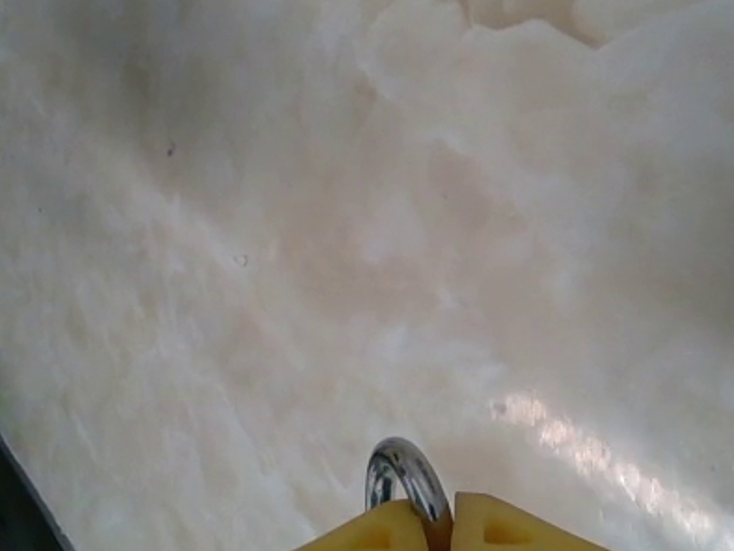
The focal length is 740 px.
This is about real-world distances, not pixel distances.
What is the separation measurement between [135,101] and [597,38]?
0.196m

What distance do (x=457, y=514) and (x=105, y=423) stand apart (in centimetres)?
26.2

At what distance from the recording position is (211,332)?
0.833 ft

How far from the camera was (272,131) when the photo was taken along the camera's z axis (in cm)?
22.4

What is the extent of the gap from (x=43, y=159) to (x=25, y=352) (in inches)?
3.87

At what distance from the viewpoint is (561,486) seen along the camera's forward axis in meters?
0.156

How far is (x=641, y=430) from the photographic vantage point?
0.142m

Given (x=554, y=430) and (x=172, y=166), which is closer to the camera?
(x=554, y=430)

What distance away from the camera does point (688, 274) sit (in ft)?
0.439

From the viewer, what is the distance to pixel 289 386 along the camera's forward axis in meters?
0.223

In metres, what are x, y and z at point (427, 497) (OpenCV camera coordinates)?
(0.007, 0.026, 0.087)

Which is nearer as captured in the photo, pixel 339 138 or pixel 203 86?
pixel 339 138

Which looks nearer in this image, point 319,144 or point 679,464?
point 679,464

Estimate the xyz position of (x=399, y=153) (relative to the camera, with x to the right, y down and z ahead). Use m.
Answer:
(0.009, -0.031, 0.187)

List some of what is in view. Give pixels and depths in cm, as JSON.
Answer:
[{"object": "tabletop", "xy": [613, 181], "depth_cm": 14.4}]

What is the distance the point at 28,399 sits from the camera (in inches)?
14.81

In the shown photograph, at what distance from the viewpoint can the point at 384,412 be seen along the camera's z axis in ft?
0.638
